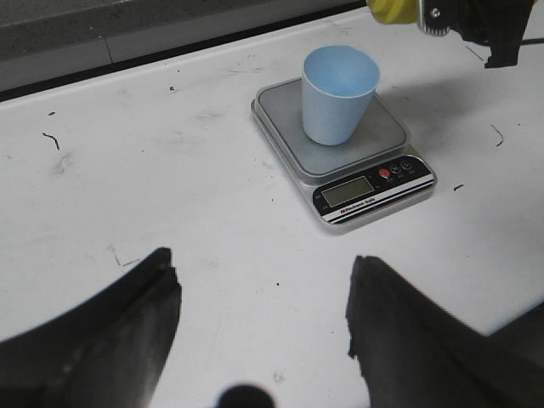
How far is the point at column 50, row 94 from where the picture was taken? Roughly is fine. Tell me briefly.
Approximately 53cm.
How much more distant than the point at column 433, row 293 is the point at column 431, row 100? Roughly is fine. Tell me briefly.
16cm more distance.
Where along the depth axis is the point at column 116, row 385, counting from the camera? Roughly is fine. Tell me briefly.
I'd say 8cm.
How far does the point at column 314, row 337 lie from the point of view of this shot? Roughly is fine. Tell me briefly.
Maybe 37cm.
How far is the point at column 433, row 293 away from the point at column 72, row 72? Roughly is fine. Tell me briefly.
Around 50cm.
What distance is there between the point at column 431, row 100 and the point at column 102, row 138? Roughly is fine. Tell me briefly.
They're about 42cm apart.
